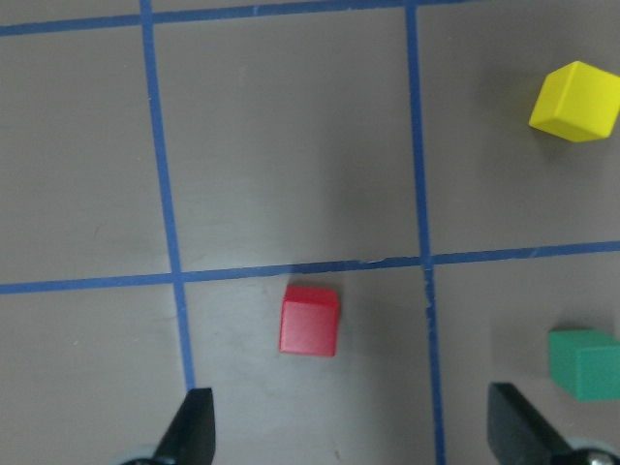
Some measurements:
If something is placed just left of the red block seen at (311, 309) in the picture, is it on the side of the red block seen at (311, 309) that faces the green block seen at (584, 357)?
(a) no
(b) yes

a

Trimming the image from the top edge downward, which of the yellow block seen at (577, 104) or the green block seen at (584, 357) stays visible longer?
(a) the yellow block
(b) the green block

b

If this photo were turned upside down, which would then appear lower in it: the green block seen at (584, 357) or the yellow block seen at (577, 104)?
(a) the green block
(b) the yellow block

b

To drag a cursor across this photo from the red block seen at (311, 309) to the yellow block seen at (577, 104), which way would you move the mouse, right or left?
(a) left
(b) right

b

